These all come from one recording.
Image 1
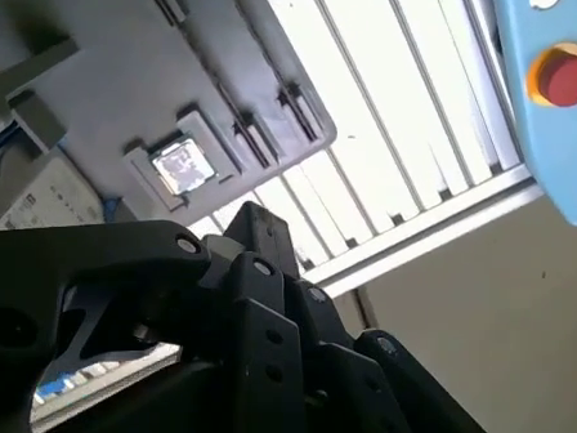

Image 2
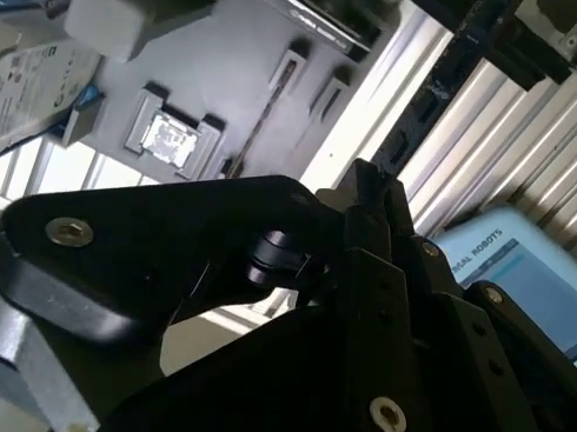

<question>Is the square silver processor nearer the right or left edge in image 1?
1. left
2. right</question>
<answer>1</answer>
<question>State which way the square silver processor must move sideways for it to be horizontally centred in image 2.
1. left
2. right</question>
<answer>2</answer>
